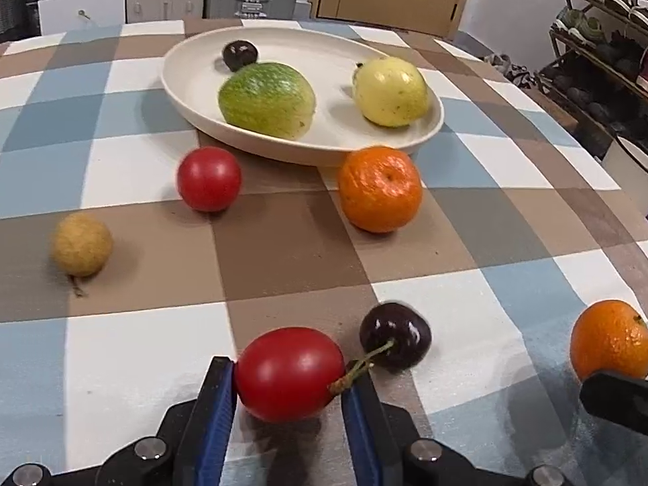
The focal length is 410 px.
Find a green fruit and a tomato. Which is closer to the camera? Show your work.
Green fruit: at (263, 99), depth ≈ 19.9 cm
Tomato: at (286, 371), depth ≈ 10.7 cm
Depths: 10.7 < 19.9
Answer: tomato
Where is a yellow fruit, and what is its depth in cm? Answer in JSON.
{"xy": [81, 250], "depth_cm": 14.8}
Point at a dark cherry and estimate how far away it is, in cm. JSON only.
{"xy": [398, 323], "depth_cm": 14.0}
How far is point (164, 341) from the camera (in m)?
0.149
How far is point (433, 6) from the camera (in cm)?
192.3
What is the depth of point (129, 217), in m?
0.188
